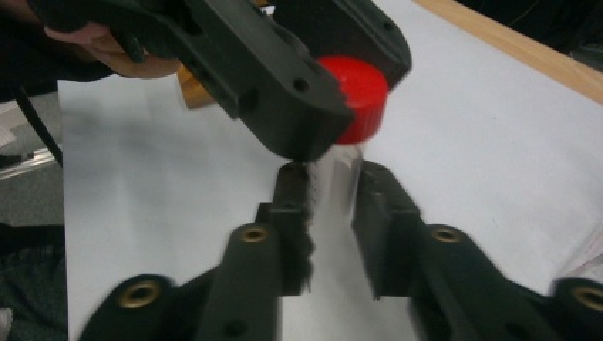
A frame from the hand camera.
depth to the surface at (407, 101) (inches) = 13.0
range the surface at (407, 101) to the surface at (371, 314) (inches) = 8.8
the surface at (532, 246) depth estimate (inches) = 8.8
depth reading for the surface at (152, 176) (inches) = 10.6
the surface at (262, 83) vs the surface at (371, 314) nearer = surface at (262, 83)
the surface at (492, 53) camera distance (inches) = 15.0
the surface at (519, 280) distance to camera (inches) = 8.2
